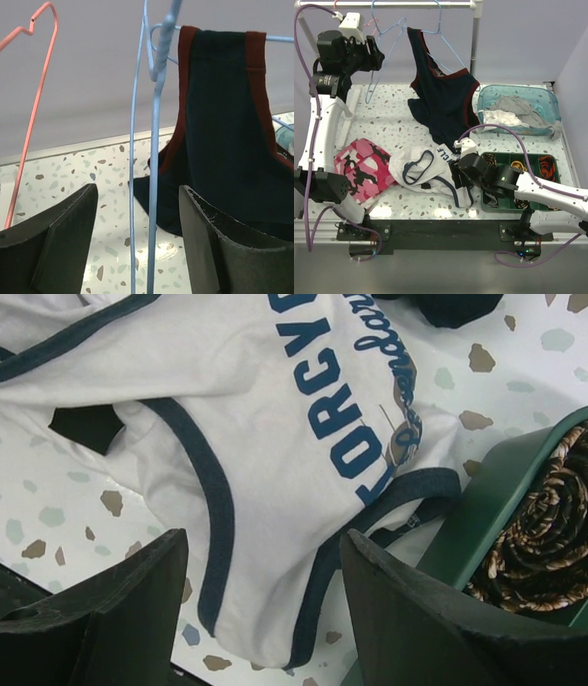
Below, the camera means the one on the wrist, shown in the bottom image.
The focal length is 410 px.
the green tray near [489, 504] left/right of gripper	Right
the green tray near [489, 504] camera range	203 millimeters
